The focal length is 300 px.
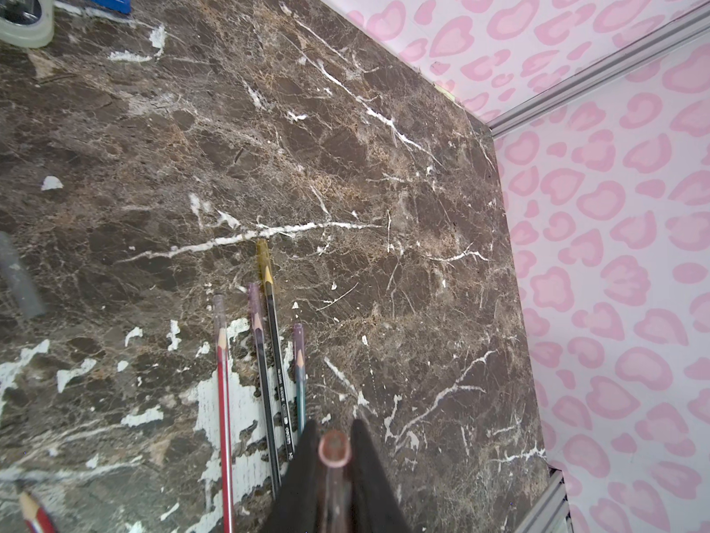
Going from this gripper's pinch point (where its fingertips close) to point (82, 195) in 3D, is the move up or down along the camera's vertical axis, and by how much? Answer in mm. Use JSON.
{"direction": "up", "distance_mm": 94}

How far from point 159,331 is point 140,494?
0.095m

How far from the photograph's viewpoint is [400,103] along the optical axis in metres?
0.473

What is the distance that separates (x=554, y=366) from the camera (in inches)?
26.70

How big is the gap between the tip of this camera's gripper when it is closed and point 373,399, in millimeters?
250

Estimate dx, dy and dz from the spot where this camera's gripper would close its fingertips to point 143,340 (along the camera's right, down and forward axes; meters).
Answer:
(-0.138, -0.003, 0.098)

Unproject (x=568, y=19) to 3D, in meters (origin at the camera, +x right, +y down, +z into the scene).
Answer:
(0.346, -0.379, 0.513)

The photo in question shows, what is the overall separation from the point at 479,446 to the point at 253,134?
49.4cm

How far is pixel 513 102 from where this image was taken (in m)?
0.692

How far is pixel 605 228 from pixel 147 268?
771mm

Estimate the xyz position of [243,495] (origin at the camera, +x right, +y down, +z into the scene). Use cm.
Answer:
(-8.5, 16.3, 22.1)

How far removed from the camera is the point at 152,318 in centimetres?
19.9

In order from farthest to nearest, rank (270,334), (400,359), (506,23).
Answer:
(506,23), (400,359), (270,334)

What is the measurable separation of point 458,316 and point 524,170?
17.41 inches

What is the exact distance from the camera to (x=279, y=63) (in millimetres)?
317

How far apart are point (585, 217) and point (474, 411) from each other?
0.455 m

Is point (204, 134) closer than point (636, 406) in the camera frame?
Yes

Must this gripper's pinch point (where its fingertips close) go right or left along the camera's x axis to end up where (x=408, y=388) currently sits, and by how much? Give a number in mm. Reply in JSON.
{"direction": "right", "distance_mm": 71}

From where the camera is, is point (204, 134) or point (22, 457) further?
point (204, 134)

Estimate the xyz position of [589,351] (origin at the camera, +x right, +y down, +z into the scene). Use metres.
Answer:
(0.469, 0.159, 0.639)

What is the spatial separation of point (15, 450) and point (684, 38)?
37.45 inches

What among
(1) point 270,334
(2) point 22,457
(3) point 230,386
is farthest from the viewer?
(1) point 270,334

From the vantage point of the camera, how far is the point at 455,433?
0.420 meters

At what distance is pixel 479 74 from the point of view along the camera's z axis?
1.968 feet

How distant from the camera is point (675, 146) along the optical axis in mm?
564

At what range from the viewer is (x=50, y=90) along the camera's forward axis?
0.180 m
